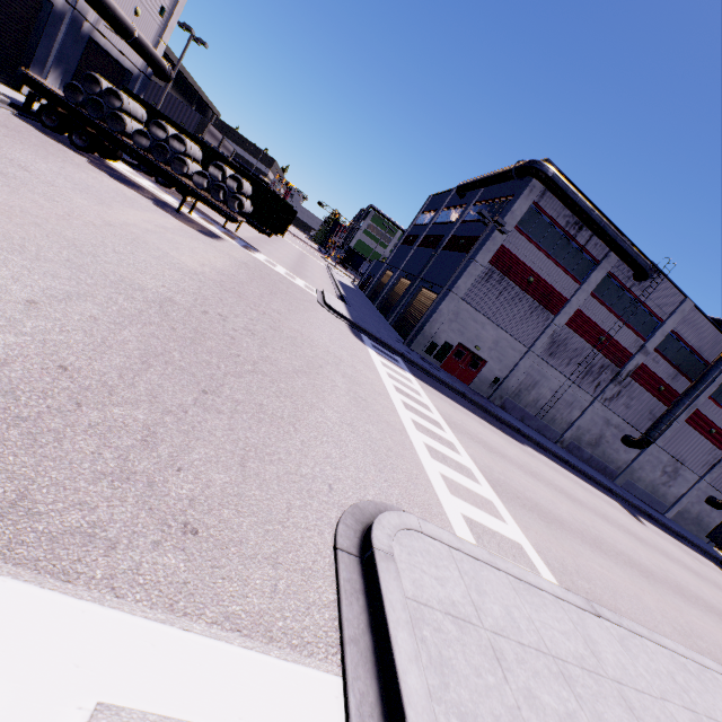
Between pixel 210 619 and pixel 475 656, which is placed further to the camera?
pixel 475 656

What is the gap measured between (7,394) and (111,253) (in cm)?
587

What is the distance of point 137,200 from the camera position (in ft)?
48.1

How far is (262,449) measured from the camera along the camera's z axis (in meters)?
5.30

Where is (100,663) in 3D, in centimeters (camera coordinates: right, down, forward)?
(-166, 193, 230)

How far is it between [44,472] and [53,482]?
13 cm

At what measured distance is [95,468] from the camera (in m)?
3.44

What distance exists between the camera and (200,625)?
283 centimetres

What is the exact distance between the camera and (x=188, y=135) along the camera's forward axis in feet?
71.8

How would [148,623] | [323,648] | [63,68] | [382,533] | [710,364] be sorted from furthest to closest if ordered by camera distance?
1. [710,364]
2. [63,68]
3. [382,533]
4. [323,648]
5. [148,623]

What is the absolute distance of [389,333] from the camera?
26406mm

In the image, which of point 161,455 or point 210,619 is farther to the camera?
point 161,455

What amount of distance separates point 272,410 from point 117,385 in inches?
97.9

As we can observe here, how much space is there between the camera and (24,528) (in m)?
2.68

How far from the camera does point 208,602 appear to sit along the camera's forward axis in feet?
9.89

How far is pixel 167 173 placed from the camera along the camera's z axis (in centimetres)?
1723

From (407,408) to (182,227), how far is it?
1223 cm

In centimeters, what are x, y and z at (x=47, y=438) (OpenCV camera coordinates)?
(-296, 73, 341)

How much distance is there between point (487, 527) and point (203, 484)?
247 inches

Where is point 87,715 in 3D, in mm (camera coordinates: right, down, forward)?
(-1579, 2048, 2084)

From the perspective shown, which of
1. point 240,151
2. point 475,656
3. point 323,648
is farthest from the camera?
point 240,151

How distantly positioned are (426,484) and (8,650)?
266 inches

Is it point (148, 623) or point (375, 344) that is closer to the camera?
point (148, 623)
